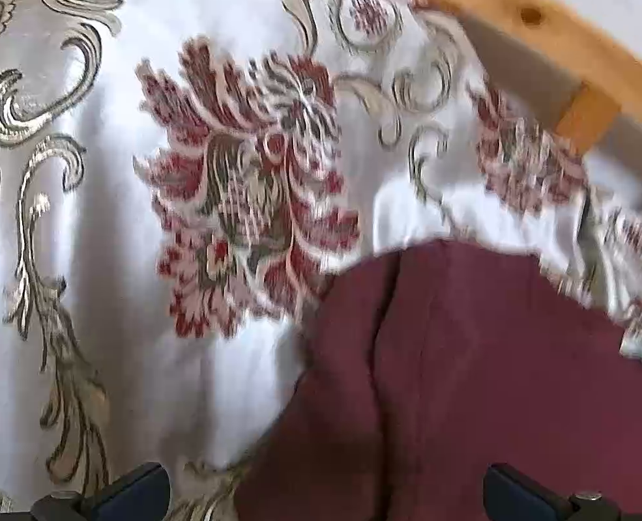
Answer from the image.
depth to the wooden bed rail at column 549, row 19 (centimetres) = 38
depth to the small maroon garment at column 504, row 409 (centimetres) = 26
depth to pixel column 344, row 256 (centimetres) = 29
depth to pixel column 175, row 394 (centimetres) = 20
